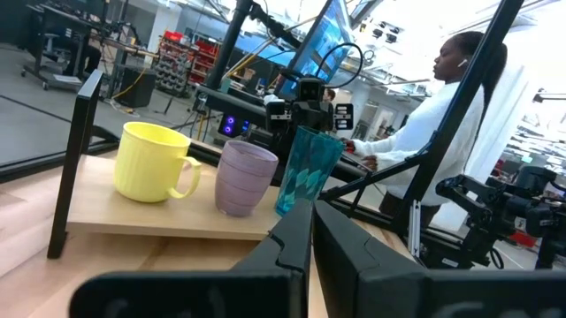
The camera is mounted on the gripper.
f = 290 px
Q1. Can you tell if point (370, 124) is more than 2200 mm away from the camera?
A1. yes

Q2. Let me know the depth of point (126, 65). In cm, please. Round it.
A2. That's 398 cm.

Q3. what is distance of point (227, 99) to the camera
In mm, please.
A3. Maybe 1088 mm.

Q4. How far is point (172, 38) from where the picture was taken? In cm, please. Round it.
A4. Estimated at 460 cm.

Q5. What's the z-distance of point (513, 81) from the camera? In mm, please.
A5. That's 3367 mm.

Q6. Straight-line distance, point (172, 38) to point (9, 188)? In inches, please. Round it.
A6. Estimated: 194 in.

